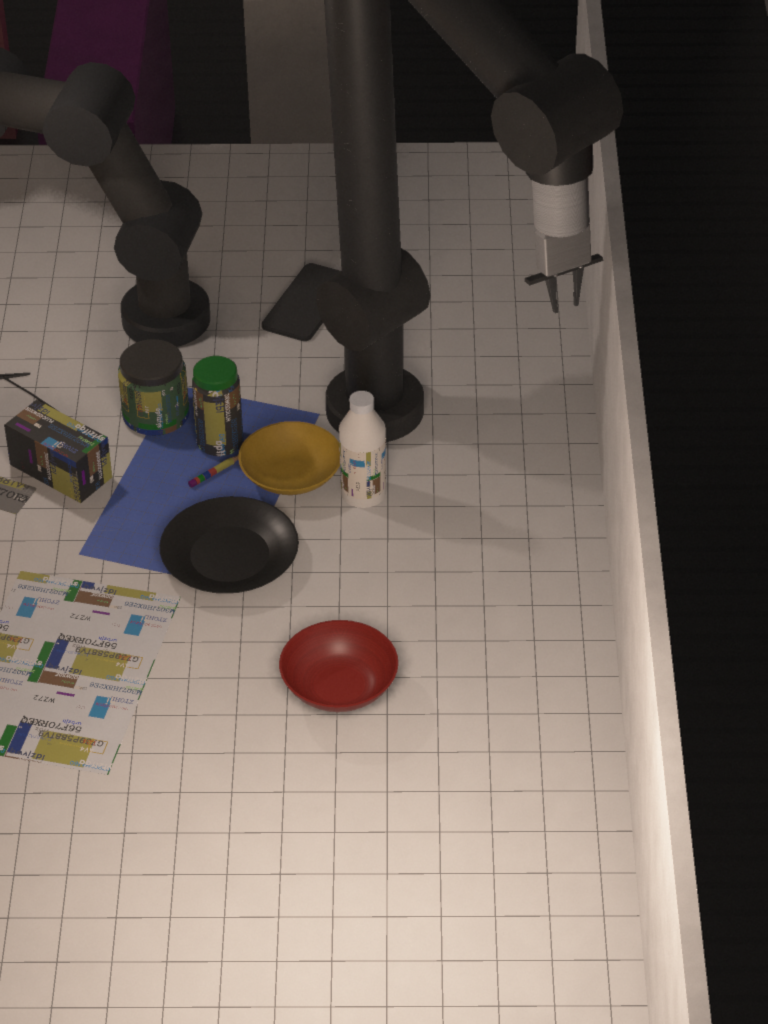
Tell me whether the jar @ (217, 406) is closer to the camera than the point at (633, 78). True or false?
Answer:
True
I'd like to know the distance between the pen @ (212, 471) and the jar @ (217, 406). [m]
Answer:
0.1 meters
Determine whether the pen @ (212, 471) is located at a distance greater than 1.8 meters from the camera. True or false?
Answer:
True
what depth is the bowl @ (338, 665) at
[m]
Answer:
3.1 meters
